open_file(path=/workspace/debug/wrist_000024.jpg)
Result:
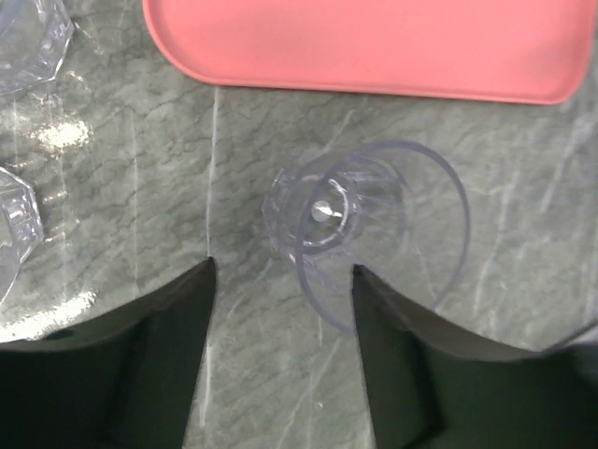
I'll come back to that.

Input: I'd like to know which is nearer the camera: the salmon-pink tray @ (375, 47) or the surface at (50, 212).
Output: the surface at (50, 212)
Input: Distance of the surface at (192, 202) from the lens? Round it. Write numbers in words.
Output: twenty-one centimetres
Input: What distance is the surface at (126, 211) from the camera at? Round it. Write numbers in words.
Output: twenty centimetres
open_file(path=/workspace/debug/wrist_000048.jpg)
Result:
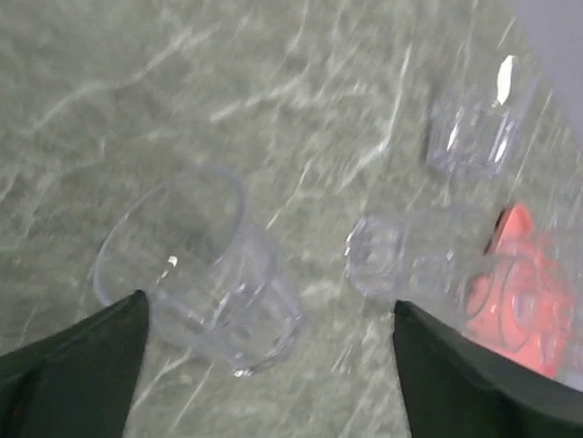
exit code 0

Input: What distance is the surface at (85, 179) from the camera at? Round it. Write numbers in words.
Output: twenty-four centimetres
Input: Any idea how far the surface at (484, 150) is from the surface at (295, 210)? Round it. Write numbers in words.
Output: nineteen centimetres
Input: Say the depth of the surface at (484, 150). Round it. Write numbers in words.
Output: forty-three centimetres
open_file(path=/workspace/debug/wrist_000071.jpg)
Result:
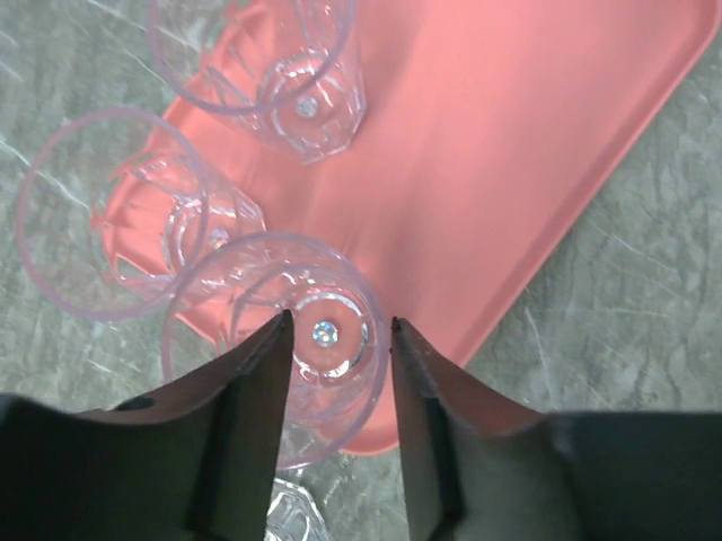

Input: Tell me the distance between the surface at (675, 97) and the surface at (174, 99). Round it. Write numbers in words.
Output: twenty-eight centimetres
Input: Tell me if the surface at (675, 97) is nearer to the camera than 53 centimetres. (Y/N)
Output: Y
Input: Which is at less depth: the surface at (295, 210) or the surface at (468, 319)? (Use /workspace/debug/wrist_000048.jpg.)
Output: the surface at (295, 210)
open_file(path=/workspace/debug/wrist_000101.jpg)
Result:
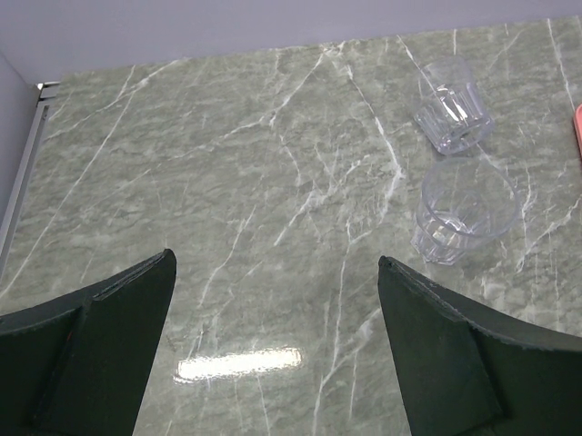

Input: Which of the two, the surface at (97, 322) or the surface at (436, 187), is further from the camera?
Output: the surface at (436, 187)
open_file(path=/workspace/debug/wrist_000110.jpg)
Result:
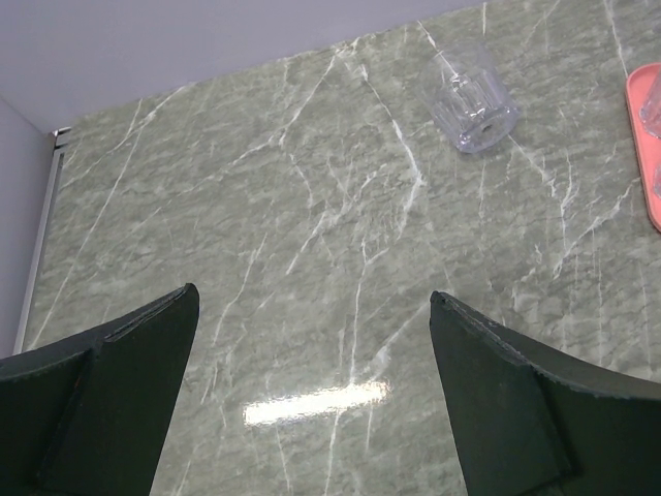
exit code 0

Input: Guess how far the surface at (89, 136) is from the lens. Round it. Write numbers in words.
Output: fifty-nine centimetres
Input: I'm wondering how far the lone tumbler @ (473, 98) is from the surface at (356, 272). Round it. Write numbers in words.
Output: twenty-one centimetres
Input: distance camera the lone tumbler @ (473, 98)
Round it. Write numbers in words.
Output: forty-one centimetres
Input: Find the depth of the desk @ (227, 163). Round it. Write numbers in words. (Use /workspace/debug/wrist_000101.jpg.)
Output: forty-five centimetres
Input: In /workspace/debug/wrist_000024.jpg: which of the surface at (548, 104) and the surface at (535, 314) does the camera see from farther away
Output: the surface at (535, 314)
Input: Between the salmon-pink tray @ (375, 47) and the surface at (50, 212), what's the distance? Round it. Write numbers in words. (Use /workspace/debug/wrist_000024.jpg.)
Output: twenty-one centimetres
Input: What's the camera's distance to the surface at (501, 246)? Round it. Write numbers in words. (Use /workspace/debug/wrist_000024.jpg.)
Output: thirty centimetres
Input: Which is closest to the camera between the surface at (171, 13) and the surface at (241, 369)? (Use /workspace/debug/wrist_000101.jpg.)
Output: the surface at (241, 369)
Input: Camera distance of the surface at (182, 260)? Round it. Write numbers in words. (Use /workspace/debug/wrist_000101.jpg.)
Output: forty centimetres
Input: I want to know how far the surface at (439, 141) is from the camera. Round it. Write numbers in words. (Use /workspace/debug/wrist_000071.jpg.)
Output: twenty-four centimetres
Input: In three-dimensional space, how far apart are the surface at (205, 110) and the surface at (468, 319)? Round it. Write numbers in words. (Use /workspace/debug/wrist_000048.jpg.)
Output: thirty-nine centimetres
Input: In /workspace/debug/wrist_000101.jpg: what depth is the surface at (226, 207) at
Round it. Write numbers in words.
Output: forty-two centimetres
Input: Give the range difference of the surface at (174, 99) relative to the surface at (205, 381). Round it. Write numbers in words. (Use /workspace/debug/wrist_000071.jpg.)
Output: eighteen centimetres
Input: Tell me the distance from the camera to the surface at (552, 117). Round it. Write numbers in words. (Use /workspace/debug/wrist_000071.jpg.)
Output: twenty-three centimetres
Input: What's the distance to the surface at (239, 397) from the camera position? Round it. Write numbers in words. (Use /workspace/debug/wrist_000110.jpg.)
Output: thirty-eight centimetres
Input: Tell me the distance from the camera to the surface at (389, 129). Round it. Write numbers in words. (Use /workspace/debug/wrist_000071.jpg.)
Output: twenty-five centimetres
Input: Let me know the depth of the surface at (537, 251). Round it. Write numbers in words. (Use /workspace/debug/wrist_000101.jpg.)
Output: thirty-eight centimetres
